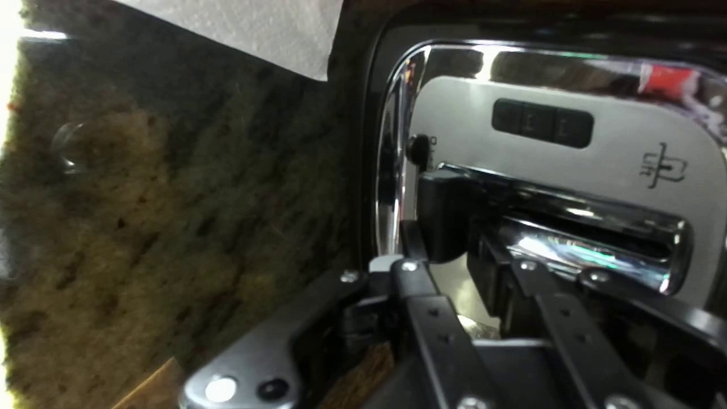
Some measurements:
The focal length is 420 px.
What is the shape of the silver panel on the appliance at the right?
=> It is roughly rectangular with rounded corners.
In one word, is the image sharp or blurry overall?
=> Blurry
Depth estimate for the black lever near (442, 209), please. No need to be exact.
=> about 16 centimeters
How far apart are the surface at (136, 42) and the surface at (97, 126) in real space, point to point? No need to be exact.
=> about 3 centimeters
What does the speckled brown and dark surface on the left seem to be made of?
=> Polished stone, like granite
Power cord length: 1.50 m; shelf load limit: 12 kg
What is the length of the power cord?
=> 1.50 m
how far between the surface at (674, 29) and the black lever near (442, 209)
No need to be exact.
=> about 9 centimeters
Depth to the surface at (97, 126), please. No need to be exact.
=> about 15 centimeters
